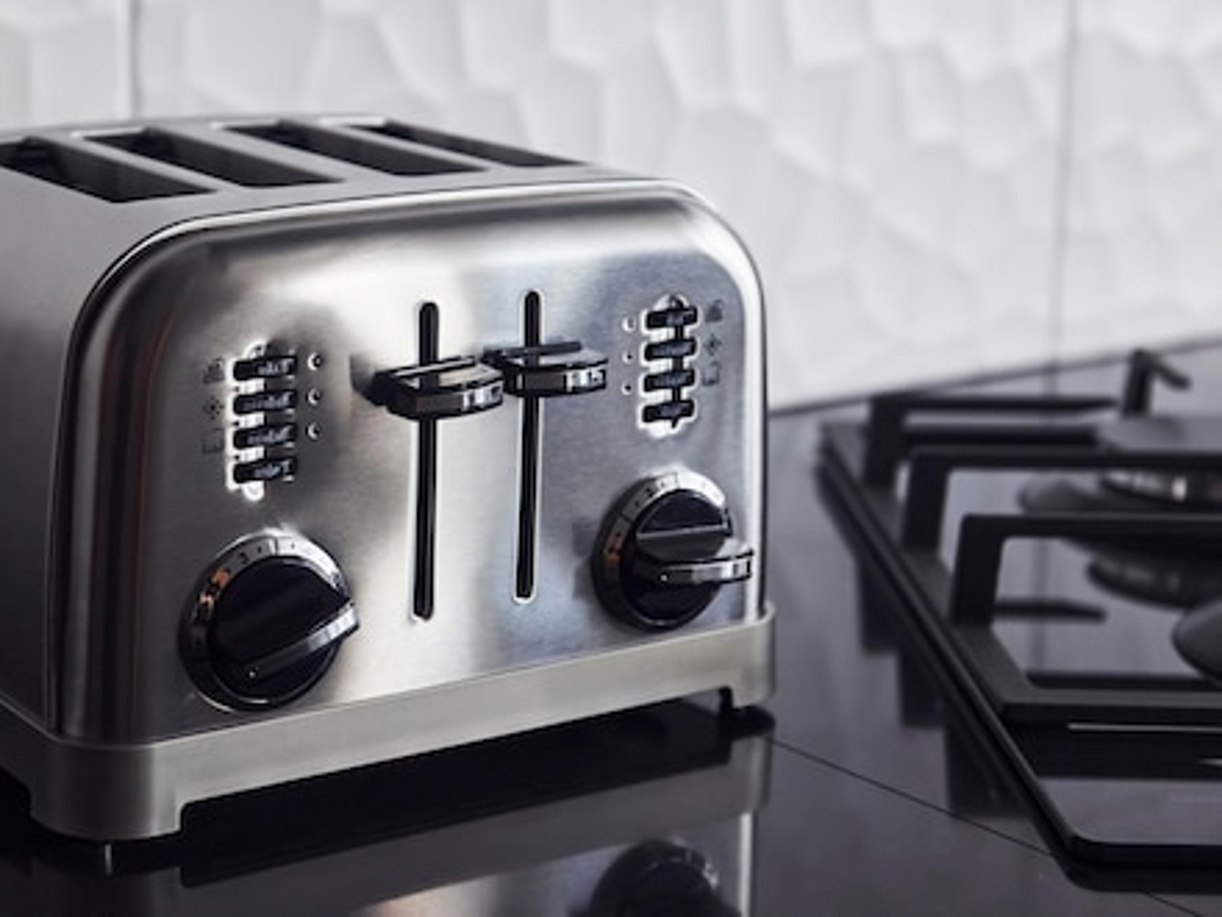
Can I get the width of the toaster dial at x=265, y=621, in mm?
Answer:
59 mm
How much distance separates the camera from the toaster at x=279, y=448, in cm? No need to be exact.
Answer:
113 cm
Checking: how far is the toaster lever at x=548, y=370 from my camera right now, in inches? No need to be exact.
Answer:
46 in
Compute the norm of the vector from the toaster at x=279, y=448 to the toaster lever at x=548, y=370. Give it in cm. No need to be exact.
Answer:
10 cm
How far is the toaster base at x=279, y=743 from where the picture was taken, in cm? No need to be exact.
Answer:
114 cm
